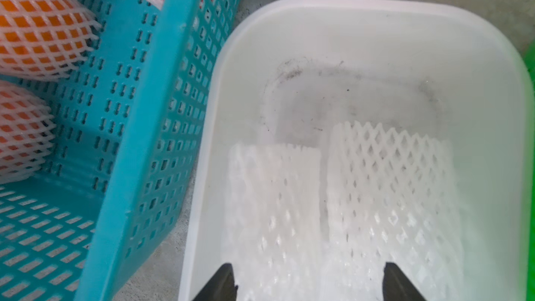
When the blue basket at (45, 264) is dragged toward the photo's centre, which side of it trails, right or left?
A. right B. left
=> B.
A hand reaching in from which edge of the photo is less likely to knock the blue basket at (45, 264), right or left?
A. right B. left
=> A.
